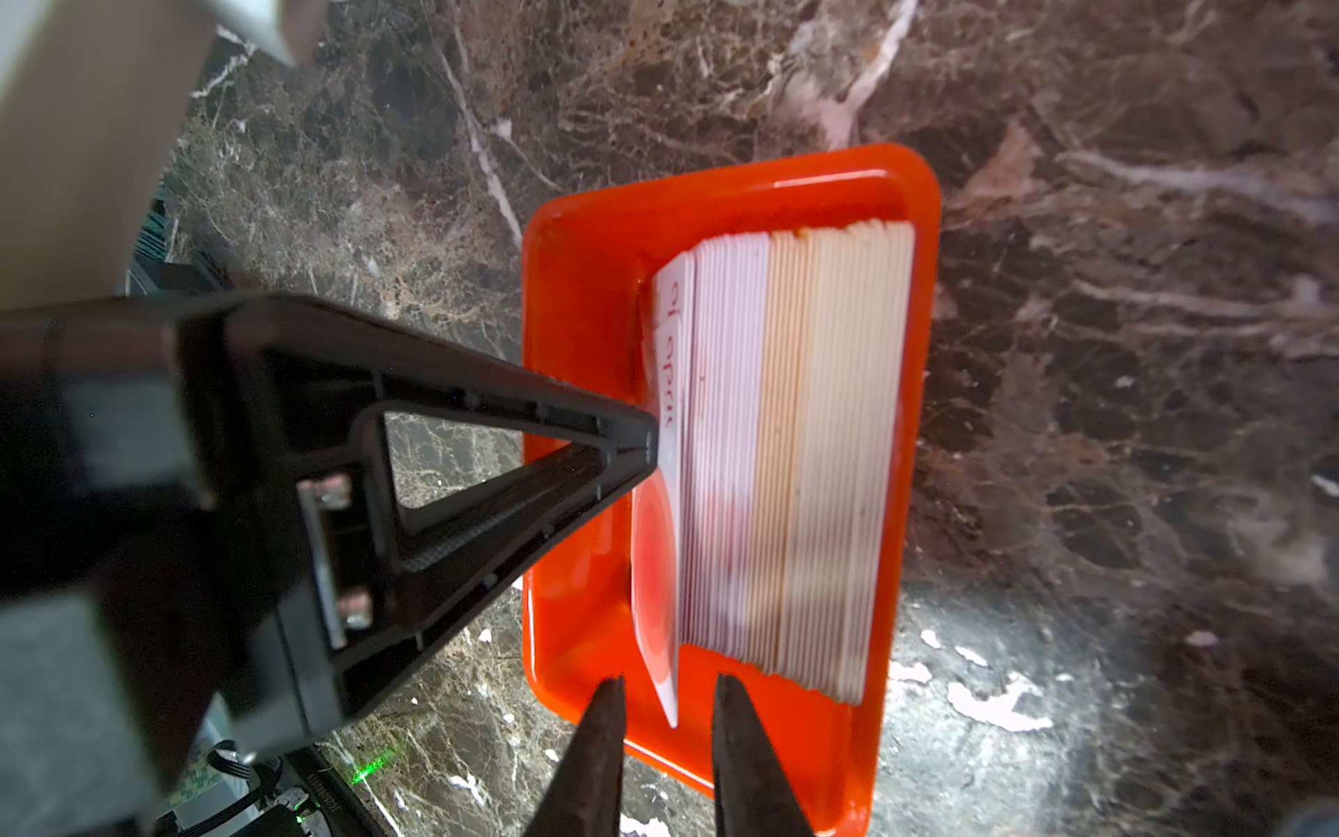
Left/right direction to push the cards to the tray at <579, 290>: left.
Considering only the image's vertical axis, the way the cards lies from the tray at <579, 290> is down.
